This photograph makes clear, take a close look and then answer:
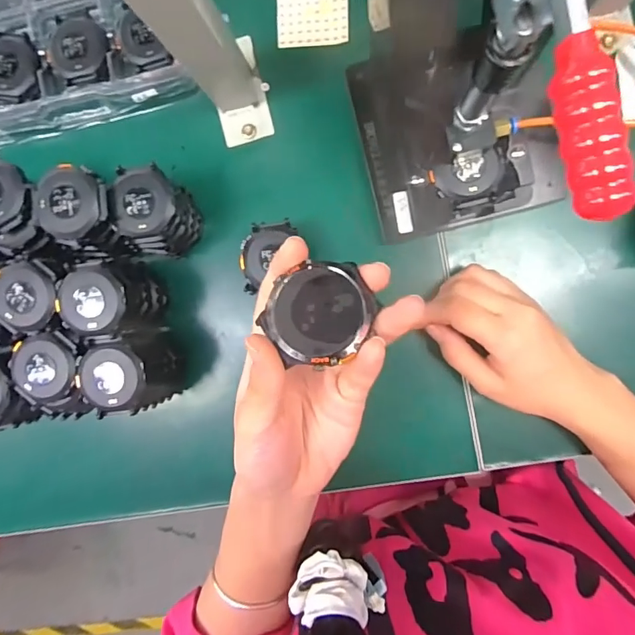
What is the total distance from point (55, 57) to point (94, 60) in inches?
1.26

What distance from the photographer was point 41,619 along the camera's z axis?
1.280 metres

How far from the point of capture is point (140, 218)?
0.323 metres

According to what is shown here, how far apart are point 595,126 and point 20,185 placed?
34.0 centimetres

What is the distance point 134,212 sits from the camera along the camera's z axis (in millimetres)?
323

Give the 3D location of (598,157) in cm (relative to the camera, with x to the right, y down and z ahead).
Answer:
(9.5, -5.4, 15.8)

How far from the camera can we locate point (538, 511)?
37.2cm

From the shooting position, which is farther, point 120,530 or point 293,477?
point 120,530

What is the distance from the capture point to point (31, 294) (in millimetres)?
322

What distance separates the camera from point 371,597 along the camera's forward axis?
0.279 meters

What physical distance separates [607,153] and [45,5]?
430 mm

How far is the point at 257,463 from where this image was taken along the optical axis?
0.237 m

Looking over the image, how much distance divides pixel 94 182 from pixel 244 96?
130 millimetres

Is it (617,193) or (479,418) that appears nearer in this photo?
(617,193)

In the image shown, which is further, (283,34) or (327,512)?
(327,512)

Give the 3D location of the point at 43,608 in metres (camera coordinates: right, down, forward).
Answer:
(-0.750, 0.795, 1.274)

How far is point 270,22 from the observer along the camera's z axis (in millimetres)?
367

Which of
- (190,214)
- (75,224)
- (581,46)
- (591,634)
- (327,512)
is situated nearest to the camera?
(581,46)

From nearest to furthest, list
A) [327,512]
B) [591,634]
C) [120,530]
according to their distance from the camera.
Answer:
[591,634]
[327,512]
[120,530]

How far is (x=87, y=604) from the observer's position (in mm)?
1250

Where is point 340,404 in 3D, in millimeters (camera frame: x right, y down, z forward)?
(12, 45, 242)

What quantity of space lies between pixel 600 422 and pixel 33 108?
485mm

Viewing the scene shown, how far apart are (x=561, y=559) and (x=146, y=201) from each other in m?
0.355
